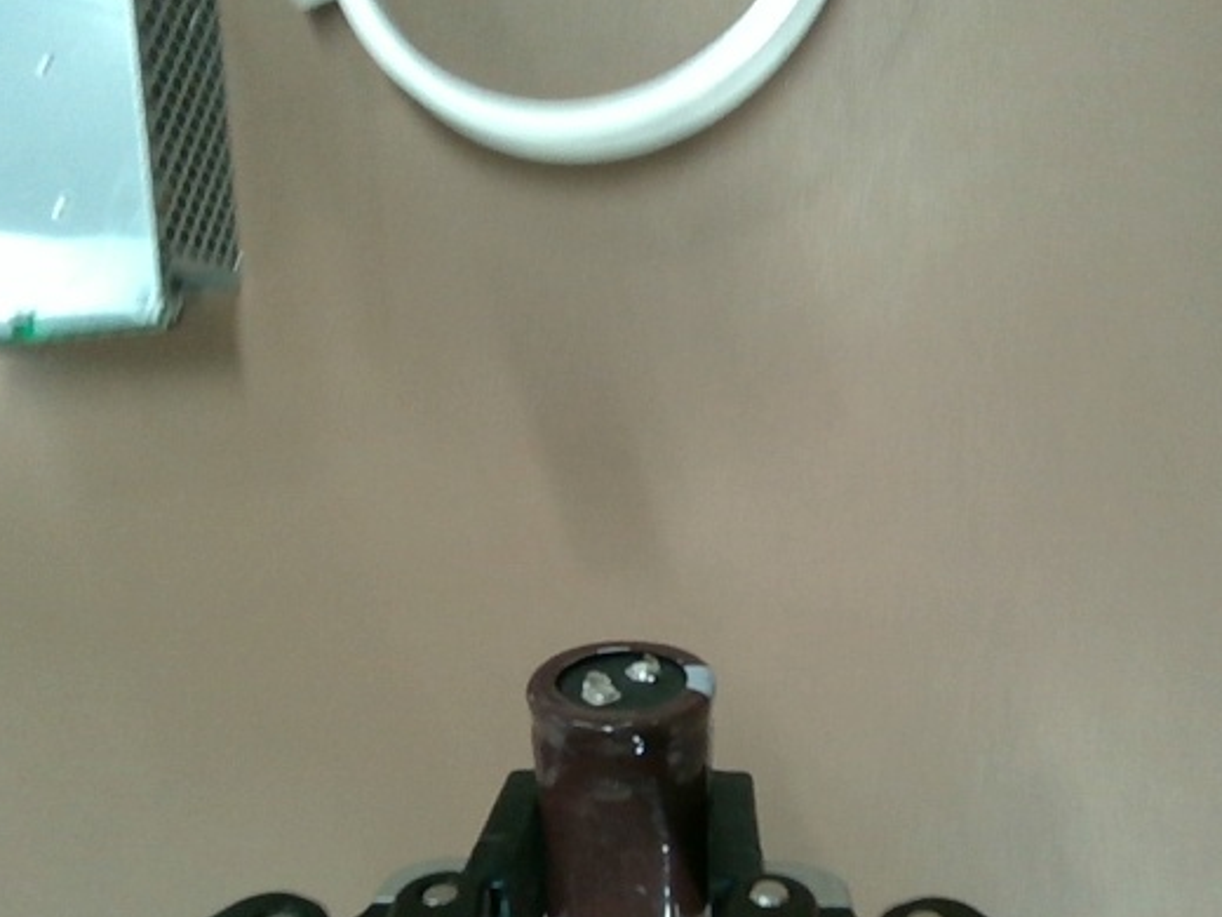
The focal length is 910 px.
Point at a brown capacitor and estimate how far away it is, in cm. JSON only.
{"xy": [616, 708], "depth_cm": 13.6}
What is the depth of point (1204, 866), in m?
0.27
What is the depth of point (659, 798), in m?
0.14
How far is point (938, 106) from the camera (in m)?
0.26
